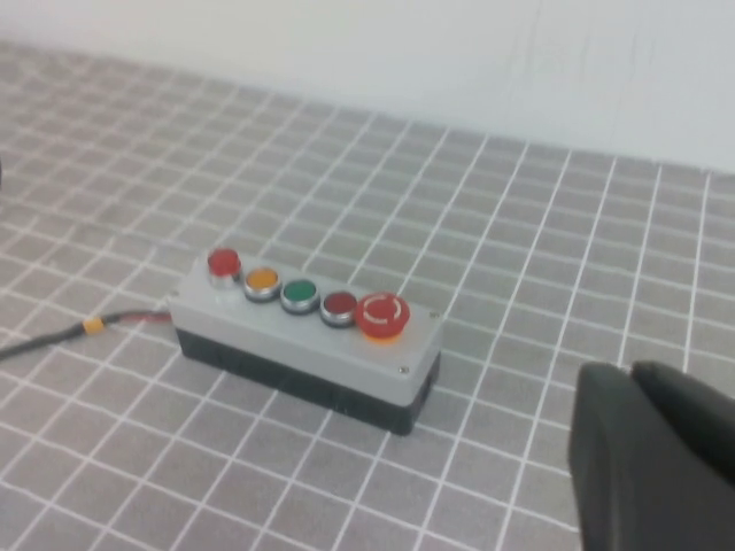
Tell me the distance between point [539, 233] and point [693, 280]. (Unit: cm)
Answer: approximately 14.2 centimeters
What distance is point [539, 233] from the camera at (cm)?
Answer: approximately 68.1 centimeters
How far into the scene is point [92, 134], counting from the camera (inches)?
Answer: approximately 34.1 inches
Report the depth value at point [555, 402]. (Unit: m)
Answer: approximately 0.526 meters
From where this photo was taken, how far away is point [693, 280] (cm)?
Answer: approximately 62.2 centimeters
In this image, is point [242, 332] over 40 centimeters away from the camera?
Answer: yes
